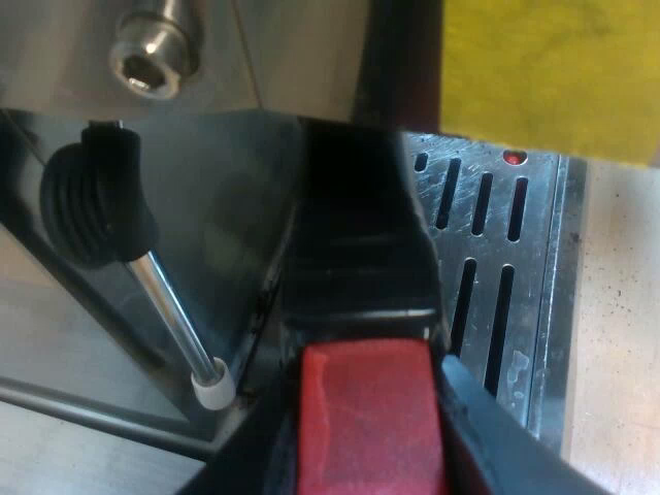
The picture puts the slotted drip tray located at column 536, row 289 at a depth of 259 mm.
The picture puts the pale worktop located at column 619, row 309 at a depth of 311 mm.
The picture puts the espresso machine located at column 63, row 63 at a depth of 88 mm.
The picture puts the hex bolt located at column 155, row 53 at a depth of 77 mm.
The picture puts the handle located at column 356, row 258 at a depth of 109 mm.
